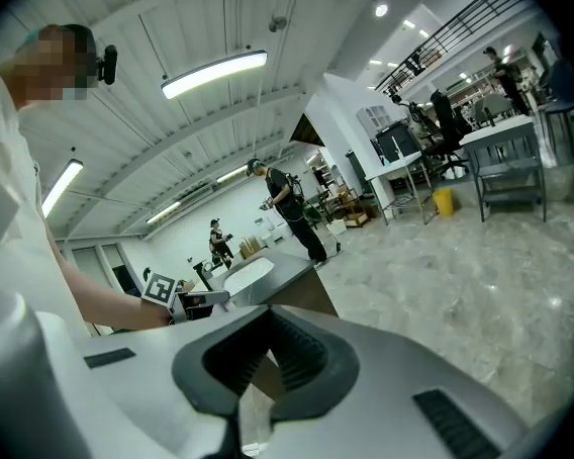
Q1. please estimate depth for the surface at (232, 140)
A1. around 293 cm

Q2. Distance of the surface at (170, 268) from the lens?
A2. around 350 cm

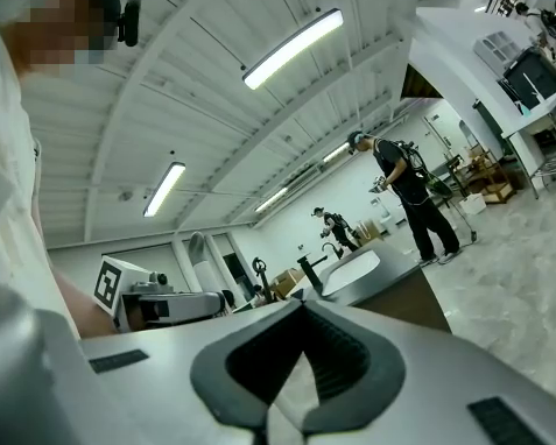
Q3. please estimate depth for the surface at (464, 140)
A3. around 266 cm

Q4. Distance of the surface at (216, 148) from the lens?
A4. around 252 cm

